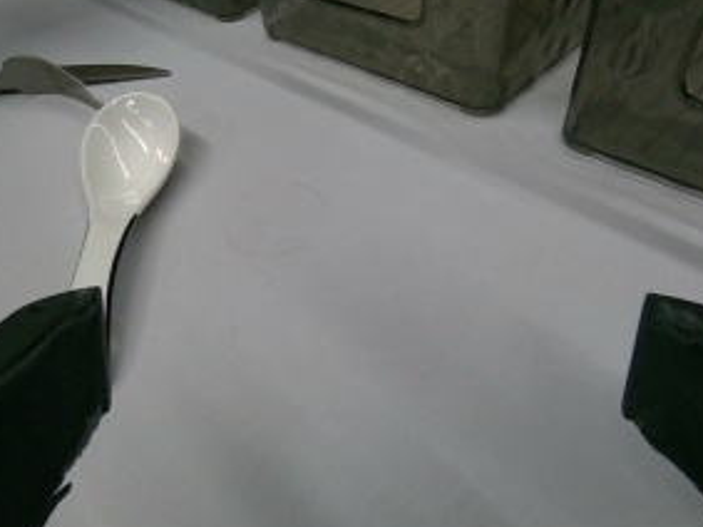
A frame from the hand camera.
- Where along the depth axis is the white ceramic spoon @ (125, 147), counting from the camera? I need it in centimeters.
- 21.6 cm
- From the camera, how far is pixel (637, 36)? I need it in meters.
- 0.174 m
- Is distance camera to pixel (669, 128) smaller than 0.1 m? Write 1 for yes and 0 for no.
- 0
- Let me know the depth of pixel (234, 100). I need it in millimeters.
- 259 mm
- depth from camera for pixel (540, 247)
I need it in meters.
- 0.178 m
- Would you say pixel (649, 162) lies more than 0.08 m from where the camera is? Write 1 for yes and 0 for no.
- 1
